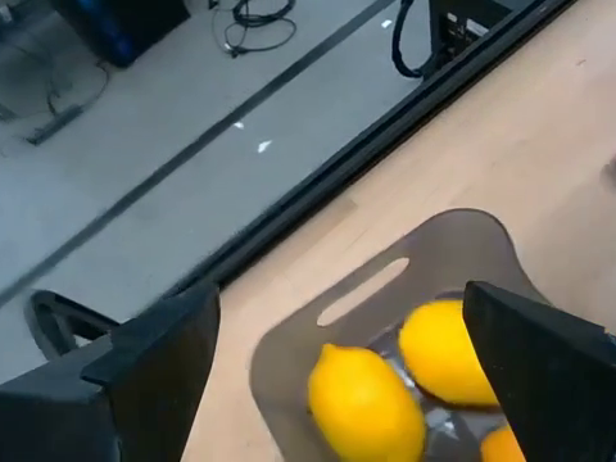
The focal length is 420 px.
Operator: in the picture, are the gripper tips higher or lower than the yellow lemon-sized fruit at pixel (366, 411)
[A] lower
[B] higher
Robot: [B]
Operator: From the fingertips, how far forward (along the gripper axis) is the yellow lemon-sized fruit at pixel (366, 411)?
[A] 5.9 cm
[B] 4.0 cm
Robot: [A]
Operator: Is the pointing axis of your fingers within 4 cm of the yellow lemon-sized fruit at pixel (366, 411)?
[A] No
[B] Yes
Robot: [A]
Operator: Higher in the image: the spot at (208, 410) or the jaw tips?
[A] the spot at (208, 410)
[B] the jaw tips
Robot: [B]
